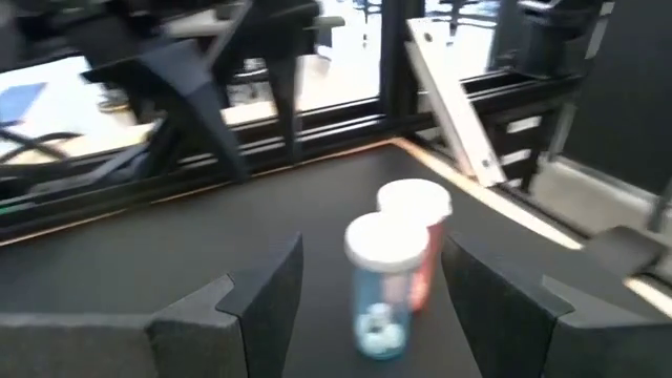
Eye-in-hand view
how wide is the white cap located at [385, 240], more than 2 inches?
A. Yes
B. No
B.
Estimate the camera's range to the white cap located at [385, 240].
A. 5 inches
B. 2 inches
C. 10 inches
A.
